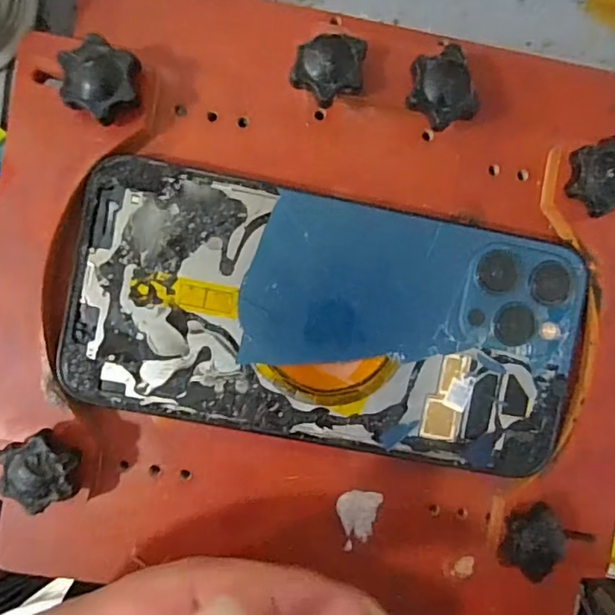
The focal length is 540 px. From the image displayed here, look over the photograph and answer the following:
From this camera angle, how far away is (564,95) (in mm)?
179

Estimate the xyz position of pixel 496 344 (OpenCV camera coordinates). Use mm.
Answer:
(61, 12, 173)

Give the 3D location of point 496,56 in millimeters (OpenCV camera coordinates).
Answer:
(63, -83, 179)

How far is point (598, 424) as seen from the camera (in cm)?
17.5

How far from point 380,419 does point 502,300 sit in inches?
2.16

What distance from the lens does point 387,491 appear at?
182 mm

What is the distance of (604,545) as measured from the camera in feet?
0.585

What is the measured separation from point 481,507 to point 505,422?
1.28 inches

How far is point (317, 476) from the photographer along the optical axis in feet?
0.593

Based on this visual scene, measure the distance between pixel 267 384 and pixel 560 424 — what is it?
3.85 inches

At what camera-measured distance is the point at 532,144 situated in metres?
0.181

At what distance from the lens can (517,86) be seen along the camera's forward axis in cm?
17.9

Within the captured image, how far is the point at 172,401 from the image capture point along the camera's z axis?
0.172 meters

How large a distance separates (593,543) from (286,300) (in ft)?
0.435

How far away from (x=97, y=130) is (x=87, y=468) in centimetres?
10.5

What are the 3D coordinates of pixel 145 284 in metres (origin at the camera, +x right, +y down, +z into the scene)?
(-0.050, -0.007, 0.170)

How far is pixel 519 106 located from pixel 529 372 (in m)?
0.089

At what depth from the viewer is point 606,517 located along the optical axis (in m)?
0.177
